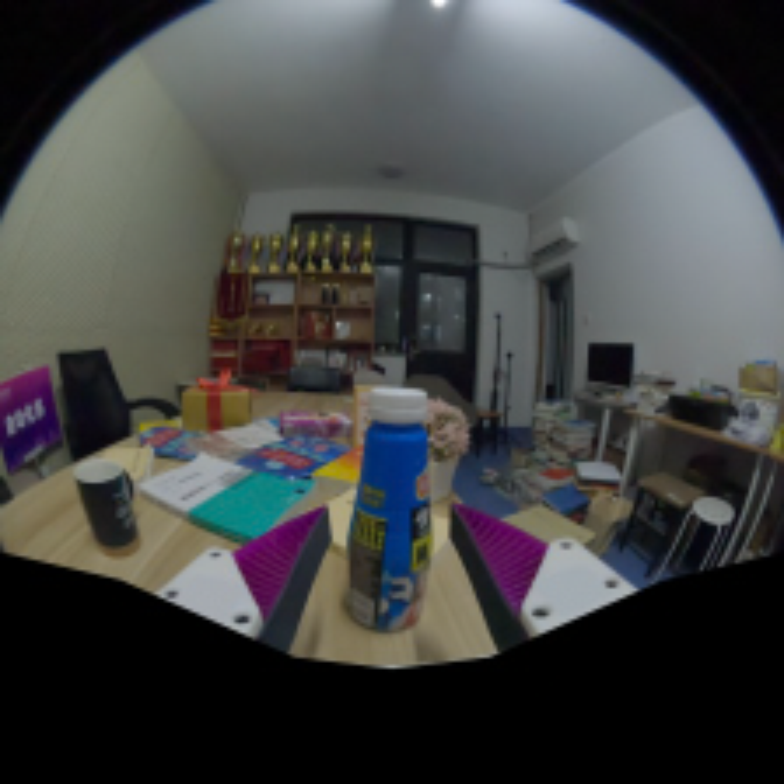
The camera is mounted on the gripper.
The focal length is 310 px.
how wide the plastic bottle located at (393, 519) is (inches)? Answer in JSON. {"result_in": 1.9}
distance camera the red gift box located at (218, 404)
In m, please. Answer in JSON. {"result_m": 0.714}
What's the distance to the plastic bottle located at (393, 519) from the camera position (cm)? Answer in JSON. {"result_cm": 18.6}
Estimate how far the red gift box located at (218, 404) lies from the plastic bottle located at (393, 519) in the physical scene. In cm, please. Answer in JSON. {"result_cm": 70.3}
